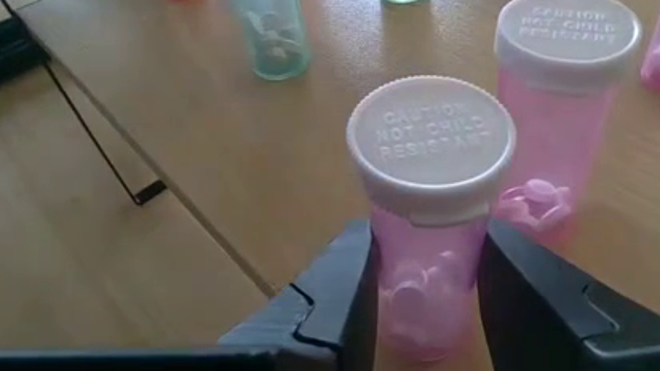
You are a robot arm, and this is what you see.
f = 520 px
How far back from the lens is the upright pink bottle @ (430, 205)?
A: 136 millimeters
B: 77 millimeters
B
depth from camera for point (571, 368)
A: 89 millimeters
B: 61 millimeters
B
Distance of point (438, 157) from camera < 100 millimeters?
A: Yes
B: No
A
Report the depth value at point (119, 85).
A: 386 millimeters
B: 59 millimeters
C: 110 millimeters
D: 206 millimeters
D
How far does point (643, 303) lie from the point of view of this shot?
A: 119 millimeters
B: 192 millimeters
A
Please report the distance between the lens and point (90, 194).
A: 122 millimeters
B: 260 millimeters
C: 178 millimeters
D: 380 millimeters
D
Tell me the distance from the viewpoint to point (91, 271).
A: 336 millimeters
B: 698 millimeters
A
